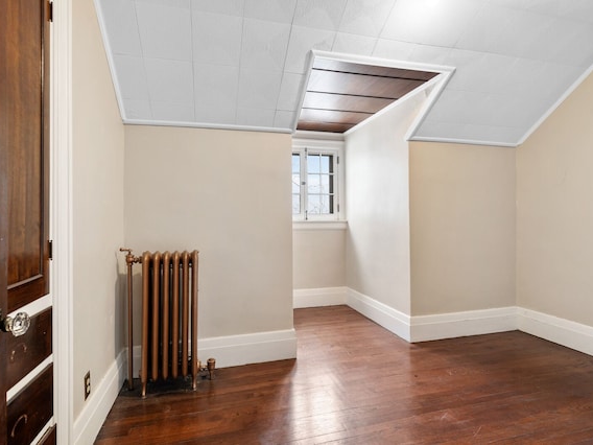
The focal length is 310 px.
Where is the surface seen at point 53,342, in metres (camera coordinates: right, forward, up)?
(-1.01, 1.25, -0.49)

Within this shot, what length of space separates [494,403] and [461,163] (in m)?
2.10

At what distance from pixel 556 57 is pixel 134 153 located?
329 centimetres

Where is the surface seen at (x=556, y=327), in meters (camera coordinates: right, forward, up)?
(2.39, 2.88, -0.96)

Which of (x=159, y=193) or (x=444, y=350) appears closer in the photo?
(x=159, y=193)

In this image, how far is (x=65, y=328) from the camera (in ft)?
4.25

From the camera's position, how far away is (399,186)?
3061 mm

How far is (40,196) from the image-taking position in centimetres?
114

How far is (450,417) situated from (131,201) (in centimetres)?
251

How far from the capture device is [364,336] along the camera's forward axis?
3010 millimetres

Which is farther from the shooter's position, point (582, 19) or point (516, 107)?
point (516, 107)

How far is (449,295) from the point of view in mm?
3027

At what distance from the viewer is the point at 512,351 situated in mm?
2704

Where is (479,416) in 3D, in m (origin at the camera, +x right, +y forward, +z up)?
(1.06, 1.81, -1.12)

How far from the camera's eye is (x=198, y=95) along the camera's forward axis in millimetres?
2155

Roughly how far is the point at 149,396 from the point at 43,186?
1.51 metres

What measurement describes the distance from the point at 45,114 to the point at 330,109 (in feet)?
8.25

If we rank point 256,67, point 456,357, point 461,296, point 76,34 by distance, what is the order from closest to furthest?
point 76,34
point 256,67
point 456,357
point 461,296

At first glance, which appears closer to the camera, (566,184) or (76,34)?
(76,34)

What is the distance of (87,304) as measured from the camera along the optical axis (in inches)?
60.6

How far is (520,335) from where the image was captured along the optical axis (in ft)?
10.1

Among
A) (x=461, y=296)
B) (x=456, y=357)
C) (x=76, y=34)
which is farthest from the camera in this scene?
(x=461, y=296)

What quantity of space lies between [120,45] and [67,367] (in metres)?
1.75
